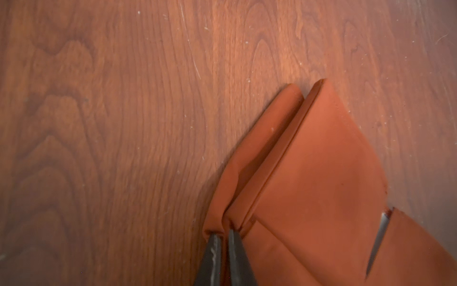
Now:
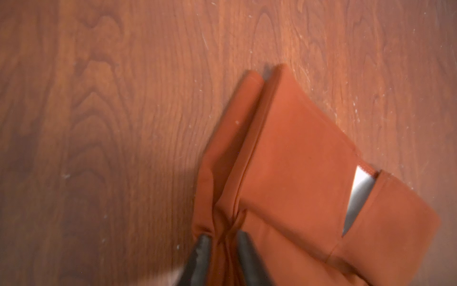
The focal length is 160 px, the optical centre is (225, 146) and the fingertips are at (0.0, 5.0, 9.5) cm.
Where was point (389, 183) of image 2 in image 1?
[403, 223]
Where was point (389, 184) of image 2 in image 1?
[404, 224]
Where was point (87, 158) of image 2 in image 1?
[35, 226]
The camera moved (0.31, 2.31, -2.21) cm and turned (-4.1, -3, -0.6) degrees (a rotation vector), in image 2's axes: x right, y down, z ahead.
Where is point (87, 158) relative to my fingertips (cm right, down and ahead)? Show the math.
Match in image 1: (35, 226)
Lens distortion: small
Corrected for the turn = (35, 226) rotated by (4.1, 3, 0.6) degrees = (59, 206)
Shift in y = 206 - 158 = 48 px
Pixels from centre = 206 - 146 = 60 px
Depth = (focal length * move down - pixels from centre * move ahead) / shift = (160 * 2.31 - 60 * (-2.21)) / 48 = (369.6 - (-132.6)) / 48 = 502.2 / 48 = 10.5 cm
Right of the camera = (x - centre x) * depth / focal length = (87 - 225) * 10.5 / 160 = -9.1 cm
Down from the camera = (y - centre y) * depth / focal length = (158 - 146) * 10.5 / 160 = 0.8 cm
From the fingertips = (right, down, depth) - fingertips = (-9.1, 0.8, 10.5) - (0.0, 5.0, 9.5) = (-9.1, -4.2, 1.0) cm
Between the fingers? no
